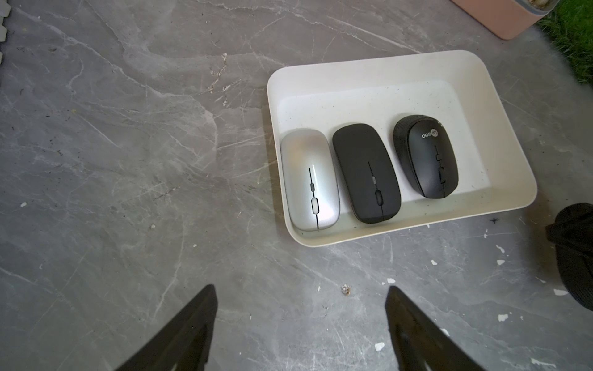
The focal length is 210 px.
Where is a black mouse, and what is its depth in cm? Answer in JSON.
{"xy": [361, 152], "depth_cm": 23.4}
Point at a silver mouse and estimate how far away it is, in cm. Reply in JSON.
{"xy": [307, 163], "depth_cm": 22.6}
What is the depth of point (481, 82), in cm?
26.3
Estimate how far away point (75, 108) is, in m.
0.25
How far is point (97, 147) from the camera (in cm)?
24.1
